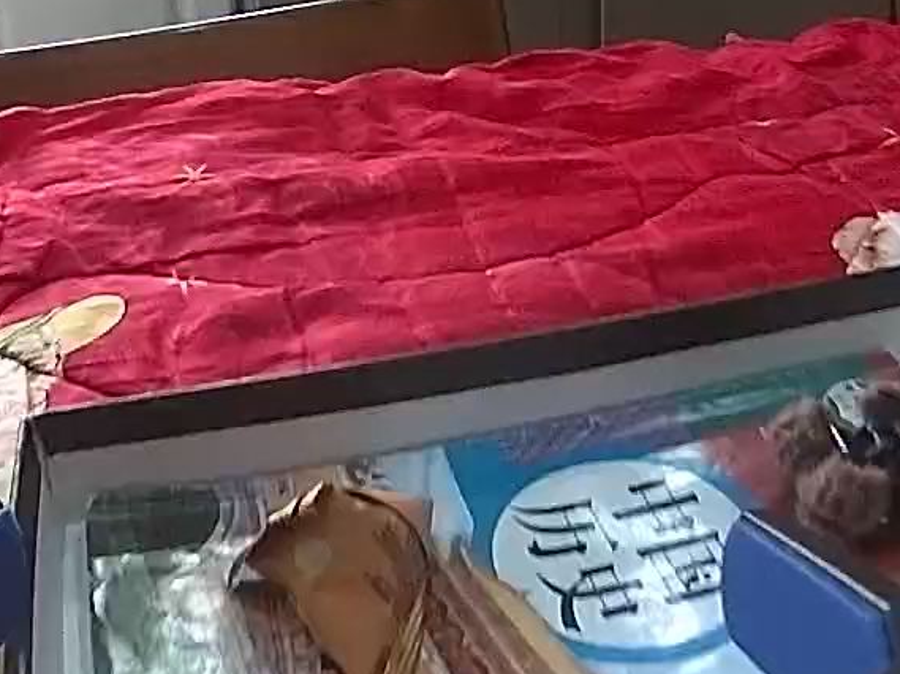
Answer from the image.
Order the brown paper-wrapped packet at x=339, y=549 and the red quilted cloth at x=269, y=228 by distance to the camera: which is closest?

The brown paper-wrapped packet.

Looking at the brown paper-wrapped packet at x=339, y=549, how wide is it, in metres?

Roughly 0.037 m.

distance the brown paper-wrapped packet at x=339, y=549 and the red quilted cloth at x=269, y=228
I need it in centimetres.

Roughly 24.9 cm.

